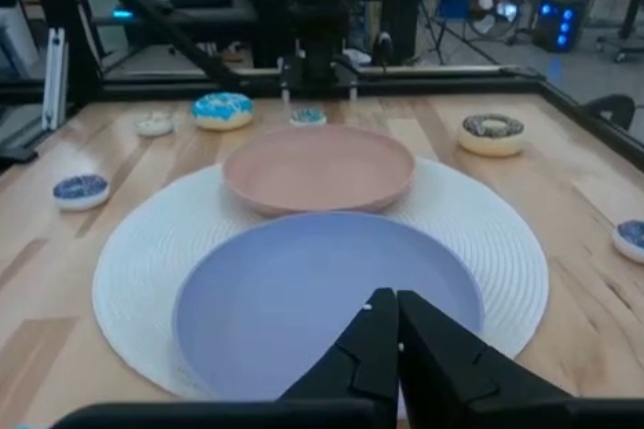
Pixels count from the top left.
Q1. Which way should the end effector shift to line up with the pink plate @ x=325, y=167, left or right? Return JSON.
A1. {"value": "left"}

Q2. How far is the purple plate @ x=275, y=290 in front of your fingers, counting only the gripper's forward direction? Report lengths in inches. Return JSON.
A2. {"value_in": 7.4}

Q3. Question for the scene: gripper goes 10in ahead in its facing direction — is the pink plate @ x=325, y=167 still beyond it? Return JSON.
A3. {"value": true}

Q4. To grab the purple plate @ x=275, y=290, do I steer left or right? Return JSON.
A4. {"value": "left"}

